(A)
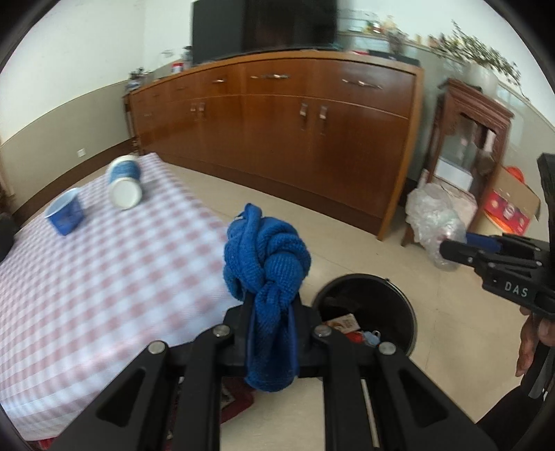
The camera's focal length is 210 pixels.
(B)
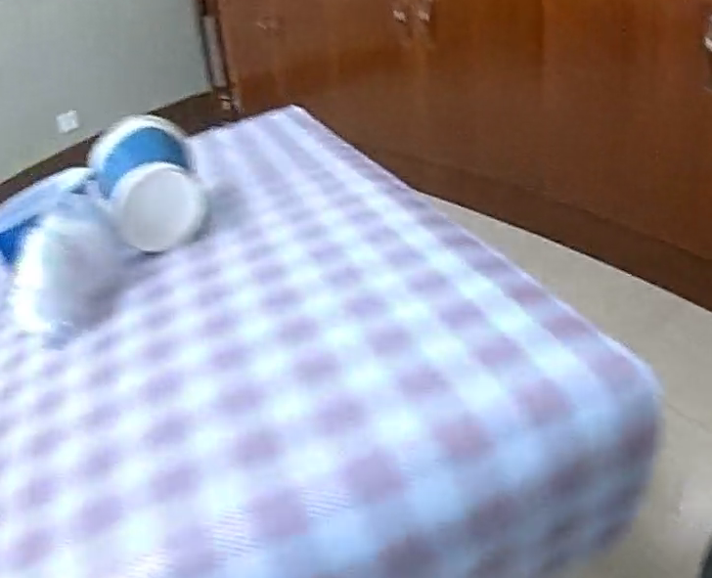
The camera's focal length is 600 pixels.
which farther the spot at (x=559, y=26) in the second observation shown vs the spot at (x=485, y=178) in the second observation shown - The spot at (x=485, y=178) in the second observation shown
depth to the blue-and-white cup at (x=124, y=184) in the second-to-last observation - 25.5 cm
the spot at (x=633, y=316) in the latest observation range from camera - 95.3 cm
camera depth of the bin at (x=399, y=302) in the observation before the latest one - 40.5 cm
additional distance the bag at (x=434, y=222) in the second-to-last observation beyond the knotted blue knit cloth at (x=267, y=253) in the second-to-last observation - 5.2 cm
